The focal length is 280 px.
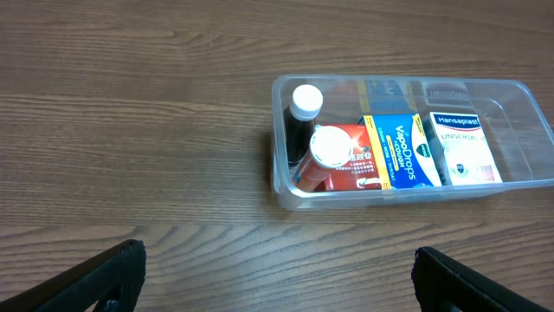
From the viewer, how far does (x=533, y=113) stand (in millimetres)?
330

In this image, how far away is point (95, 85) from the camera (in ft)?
1.183

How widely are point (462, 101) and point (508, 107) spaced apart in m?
0.054

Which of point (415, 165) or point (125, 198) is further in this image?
point (415, 165)

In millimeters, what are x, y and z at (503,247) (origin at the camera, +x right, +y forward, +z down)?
(294, 364, 118)

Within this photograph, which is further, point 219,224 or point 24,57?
point 24,57

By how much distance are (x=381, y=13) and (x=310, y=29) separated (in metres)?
0.147

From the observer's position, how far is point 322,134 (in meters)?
0.228

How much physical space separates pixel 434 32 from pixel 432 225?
35.5cm

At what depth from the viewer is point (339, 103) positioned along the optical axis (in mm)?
344

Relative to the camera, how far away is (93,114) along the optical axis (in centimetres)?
34.5

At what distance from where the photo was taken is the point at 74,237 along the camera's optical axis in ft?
0.956

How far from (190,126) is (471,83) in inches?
13.61

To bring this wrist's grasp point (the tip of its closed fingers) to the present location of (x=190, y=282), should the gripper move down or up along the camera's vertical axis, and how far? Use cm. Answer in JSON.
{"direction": "down", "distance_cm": 9.7}

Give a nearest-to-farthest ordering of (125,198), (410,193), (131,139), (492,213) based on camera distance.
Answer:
(410,193), (125,198), (131,139), (492,213)

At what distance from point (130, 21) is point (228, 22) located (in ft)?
0.465

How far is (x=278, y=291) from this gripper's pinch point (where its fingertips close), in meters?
0.235

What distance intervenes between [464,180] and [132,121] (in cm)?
41.4

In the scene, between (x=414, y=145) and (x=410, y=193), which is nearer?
(x=410, y=193)

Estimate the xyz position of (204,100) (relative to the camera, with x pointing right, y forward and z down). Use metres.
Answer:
(-0.099, 0.376, -0.075)

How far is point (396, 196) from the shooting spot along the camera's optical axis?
28.9 centimetres

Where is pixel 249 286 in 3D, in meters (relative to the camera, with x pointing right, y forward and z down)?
(-0.031, 0.299, 0.138)

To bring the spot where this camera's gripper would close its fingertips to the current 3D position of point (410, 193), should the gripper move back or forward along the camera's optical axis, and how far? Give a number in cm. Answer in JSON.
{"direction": "forward", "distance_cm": 18.3}

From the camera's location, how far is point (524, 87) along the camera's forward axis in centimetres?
33.6

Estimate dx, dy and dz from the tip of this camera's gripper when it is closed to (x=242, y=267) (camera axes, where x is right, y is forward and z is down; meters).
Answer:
(-0.038, 0.210, 0.086)

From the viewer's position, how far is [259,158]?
0.357 metres

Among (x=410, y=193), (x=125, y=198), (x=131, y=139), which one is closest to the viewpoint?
(x=410, y=193)
